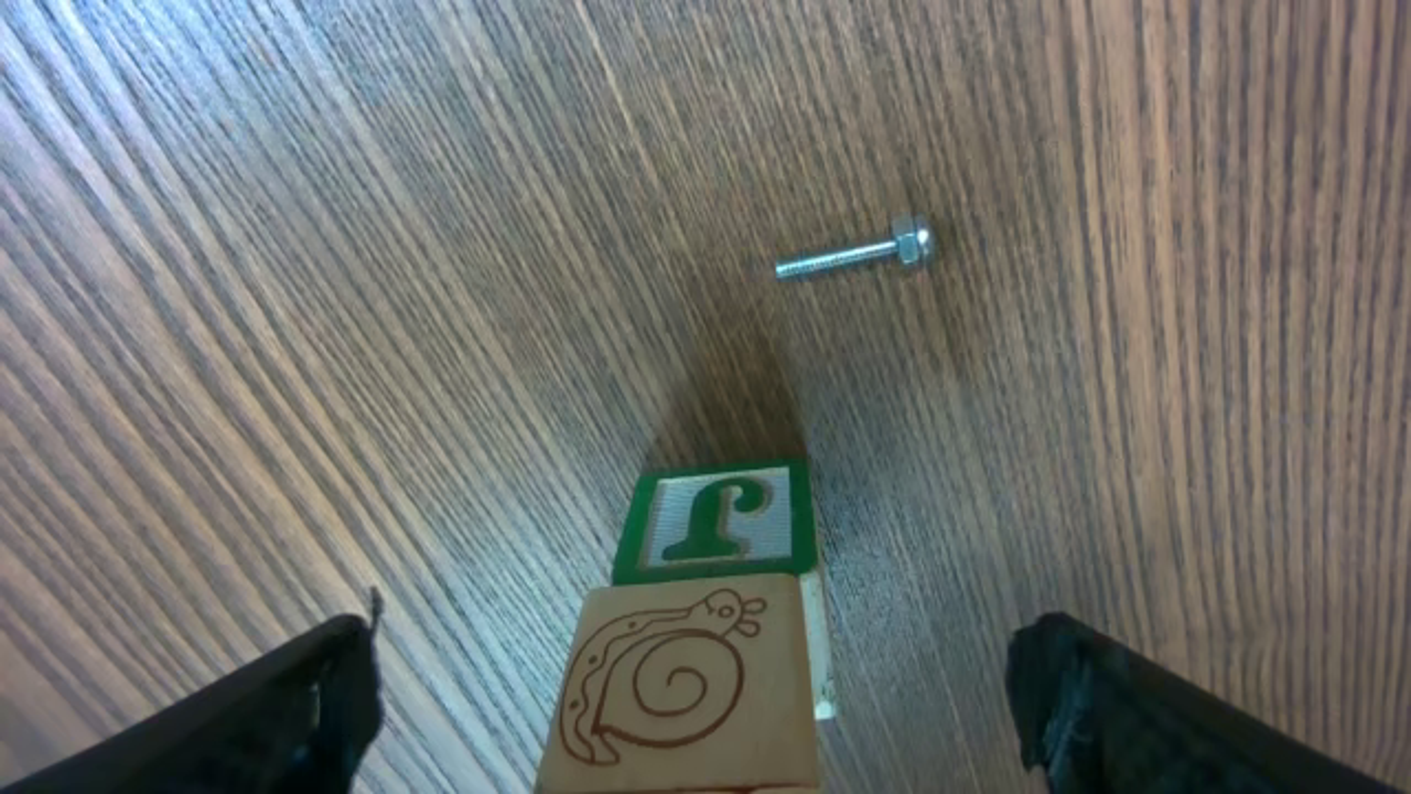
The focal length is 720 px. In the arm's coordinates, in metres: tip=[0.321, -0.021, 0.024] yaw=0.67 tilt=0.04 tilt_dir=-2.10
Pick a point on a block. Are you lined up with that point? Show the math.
Block: at (684, 715)
Spot straight below the gripper: (709, 494)
Gap right in the picture ≈ -0.001 m
Gap up in the picture ≈ 0.007 m (measured parallel to the ground, though from here the point appears below the landing spot)
Picture right, in the arm's axes = (cos(yaw), sin(yaw)) = (cos(0.67), sin(0.67)) = (0.784, 0.621)
Picture up, in the arm's axes = (-sin(yaw), cos(yaw)) = (-0.621, 0.784)
Move = gap right * picture right + gap up * picture up = -0.001 * (0.784, 0.621) + 0.007 * (-0.621, 0.784) = (-0.005, 0.005) m
Target = tip + move = (0.321, -0.021) + (-0.005, 0.005) = (0.316, -0.016) m
Distance to move = sqrt((-0.005)^2 + 0.005^2) = 0.007 m
Lined up (within 0.02 m)? 0.007 < 0.02, so yes
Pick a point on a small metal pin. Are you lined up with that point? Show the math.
Small metal pin: at (909, 245)
Spot straight below the gripper: (709, 494)
Gap right in the picture ≈ 0.028 m
Gap up in the picture ≈ 0.048 m
Picture right, in the arm's axes = (cos(yaw), sin(yaw)) = (cos(0.67), sin(0.67)) = (0.784, 0.621)
Picture up, in the arm's axes = (-sin(yaw), cos(yaw)) = (-0.621, 0.784)
Move = gap right * picture right + gap up * picture up = 0.028 * (0.784, 0.621) + 0.048 * (-0.621, 0.784) = (-0.008, 0.055) m
Target = tip + move = (0.321, -0.021) + (-0.008, 0.055) = (0.313, 0.034) m
Distance to move = sqrt((-0.008)^2 + 0.055^2) = 0.056 m
Lined up (within 0.02 m)? 0.056 >= 0.02, so no
